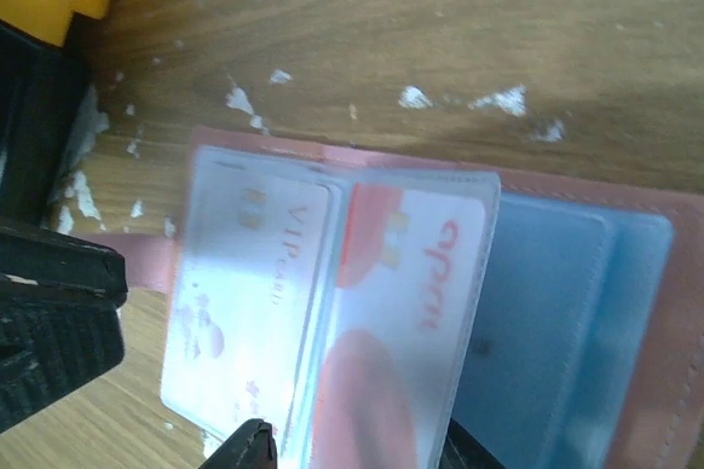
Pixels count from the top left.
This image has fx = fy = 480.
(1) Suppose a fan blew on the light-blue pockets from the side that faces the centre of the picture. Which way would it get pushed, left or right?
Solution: right
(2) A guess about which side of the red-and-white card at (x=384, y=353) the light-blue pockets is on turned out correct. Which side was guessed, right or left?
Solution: right
